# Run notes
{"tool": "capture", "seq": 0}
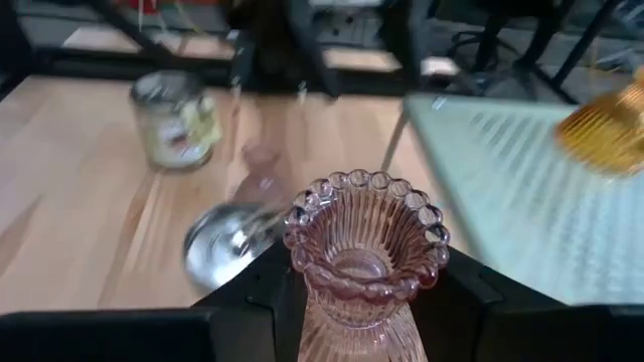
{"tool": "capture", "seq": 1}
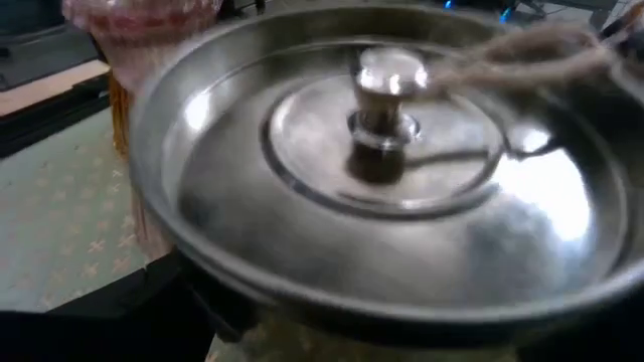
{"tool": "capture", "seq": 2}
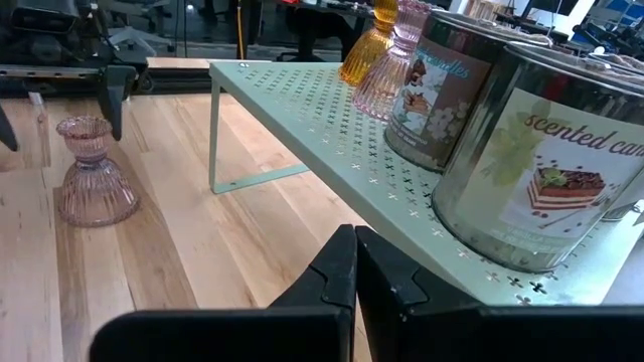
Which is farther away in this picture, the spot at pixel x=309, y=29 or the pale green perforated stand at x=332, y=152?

The spot at pixel x=309, y=29.

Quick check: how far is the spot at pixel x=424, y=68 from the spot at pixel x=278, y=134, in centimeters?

About 10.6cm.

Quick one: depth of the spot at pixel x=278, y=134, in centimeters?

About 23.2cm.

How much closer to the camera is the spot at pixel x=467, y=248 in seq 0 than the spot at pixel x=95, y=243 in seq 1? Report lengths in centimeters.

11.4cm.

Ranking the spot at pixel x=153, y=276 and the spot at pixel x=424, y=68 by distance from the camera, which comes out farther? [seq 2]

The spot at pixel x=153, y=276.

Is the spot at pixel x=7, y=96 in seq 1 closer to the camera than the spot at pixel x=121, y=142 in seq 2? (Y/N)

N.

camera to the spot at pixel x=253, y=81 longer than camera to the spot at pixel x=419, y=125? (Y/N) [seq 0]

Y.

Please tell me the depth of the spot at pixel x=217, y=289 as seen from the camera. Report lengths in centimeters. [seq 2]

About 28.2cm.

